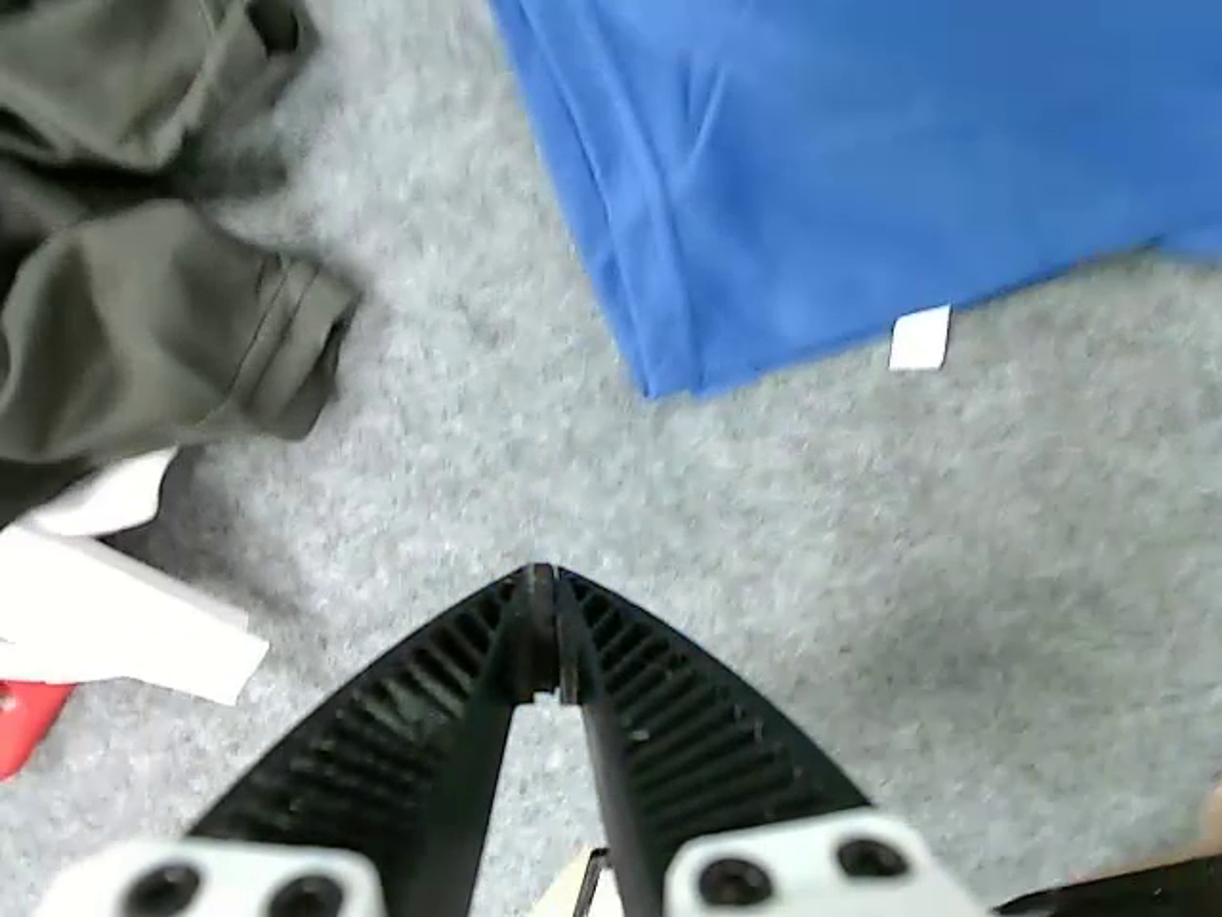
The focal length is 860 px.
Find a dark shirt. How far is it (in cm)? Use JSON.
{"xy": [155, 287], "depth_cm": 20.9}
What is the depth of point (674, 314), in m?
0.226
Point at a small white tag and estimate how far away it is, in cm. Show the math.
Position in the image: (917, 339)
Edges: (920, 310), (920, 369)
Span in pixels = 369 − 310 = 59 px
Real span ≈ 1.7 cm
Depth = focal length × real span ÷ span in pixels = 860 × 1.7 ÷ 59 = 24.8 cm
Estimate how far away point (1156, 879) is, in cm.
26.2
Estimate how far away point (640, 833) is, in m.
0.081
